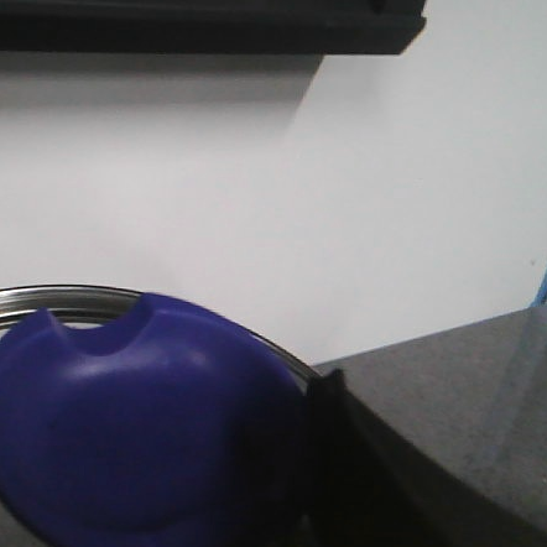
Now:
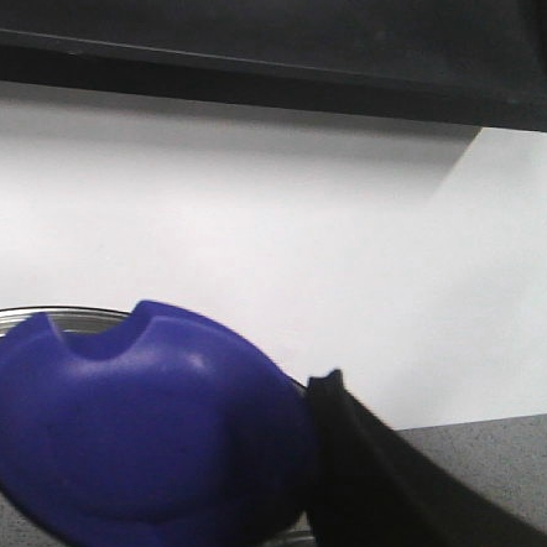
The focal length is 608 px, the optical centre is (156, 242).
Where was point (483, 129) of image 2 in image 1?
[325, 57]
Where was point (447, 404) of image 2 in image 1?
[336, 337]
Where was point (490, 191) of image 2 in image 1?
[342, 121]
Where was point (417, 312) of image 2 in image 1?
[291, 251]
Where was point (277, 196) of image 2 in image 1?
[123, 148]
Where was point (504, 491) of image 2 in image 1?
[394, 413]
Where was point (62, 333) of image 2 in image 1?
moved
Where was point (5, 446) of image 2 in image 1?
on the gripper
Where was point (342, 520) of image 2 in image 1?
on the gripper
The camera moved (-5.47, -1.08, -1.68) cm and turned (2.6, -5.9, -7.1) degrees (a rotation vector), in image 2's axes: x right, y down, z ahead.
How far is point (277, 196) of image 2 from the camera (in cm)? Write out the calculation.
Same point in image 1: (123, 148)
Lens distortion: small
Corrected for the turn = (123, 148) rotated by (-2.6, 5.9, 7.1) degrees = (196, 177)
Disparity in x = 196 - 277 = -81 px
Pixels from centre = 196 - 156 = 40 px
Depth = (focal length * move right - pixels from centre * move ahead) / disparity = (608 * (-5.47) - 40 * (-1.68)) / (-81) = (-3325.76 - (-67.2)) / (-81) = -3258.56 / (-81) = 40.2 cm
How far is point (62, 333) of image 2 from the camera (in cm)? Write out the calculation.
Same point in image 1: it moved, so can't triangulate
Depth ≈ 11.9 cm
